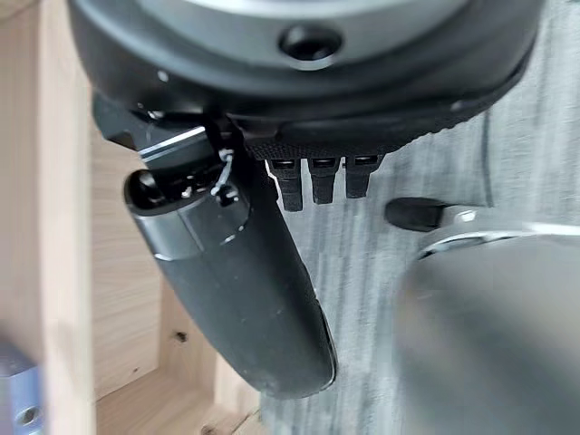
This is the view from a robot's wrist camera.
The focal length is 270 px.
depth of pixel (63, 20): 325mm.
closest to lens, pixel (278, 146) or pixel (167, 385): Pixel (278, 146).
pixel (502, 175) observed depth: 511mm.
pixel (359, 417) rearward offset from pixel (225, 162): 589mm.
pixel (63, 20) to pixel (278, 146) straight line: 434mm.
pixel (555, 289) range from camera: 148mm.
